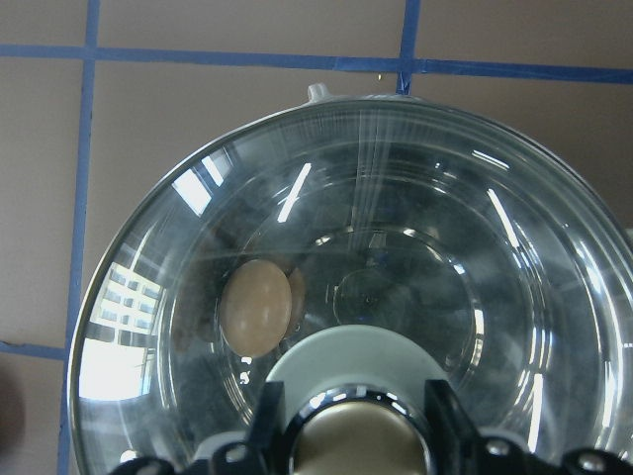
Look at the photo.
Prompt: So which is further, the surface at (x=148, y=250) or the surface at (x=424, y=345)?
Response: The surface at (x=424, y=345)

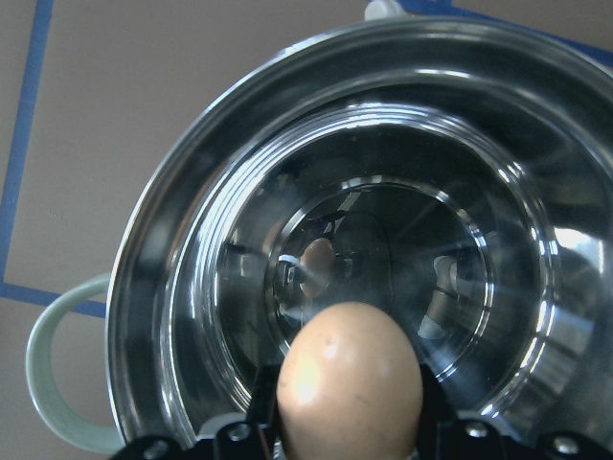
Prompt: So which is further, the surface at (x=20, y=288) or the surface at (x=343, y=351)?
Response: The surface at (x=20, y=288)

